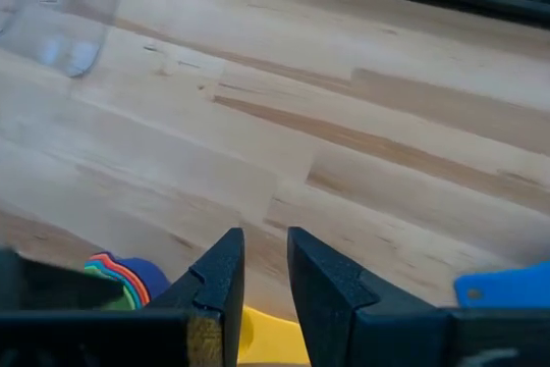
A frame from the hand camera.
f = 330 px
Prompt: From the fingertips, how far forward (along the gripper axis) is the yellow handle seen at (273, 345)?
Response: Estimated 4.5 inches.

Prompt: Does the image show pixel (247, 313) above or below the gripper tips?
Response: Pixel (247, 313) appears below the gripper tips in the image.

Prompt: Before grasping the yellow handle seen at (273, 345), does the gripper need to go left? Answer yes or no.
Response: no

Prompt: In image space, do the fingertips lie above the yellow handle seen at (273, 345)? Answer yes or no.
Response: Yes.

